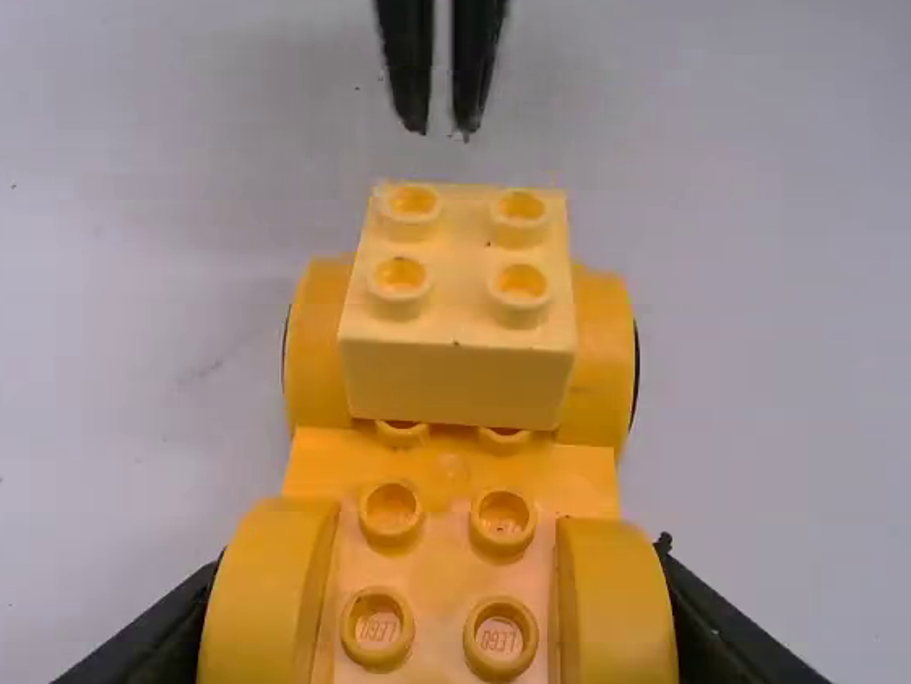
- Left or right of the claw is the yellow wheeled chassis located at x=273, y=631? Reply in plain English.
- Measured against the claw, the yellow wheeled chassis located at x=273, y=631 lies left.
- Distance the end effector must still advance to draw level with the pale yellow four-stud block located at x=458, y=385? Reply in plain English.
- In the pointing direction, the distance still to close between the jaws and the pale yellow four-stud block located at x=458, y=385 is 0.01 m.
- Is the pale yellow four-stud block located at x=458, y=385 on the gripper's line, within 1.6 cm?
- no
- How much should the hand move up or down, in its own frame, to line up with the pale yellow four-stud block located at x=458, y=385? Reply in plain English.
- The up/down offset of the pale yellow four-stud block located at x=458, y=385 from the tool axis, in gripper coordinates, is 0.03 m up.
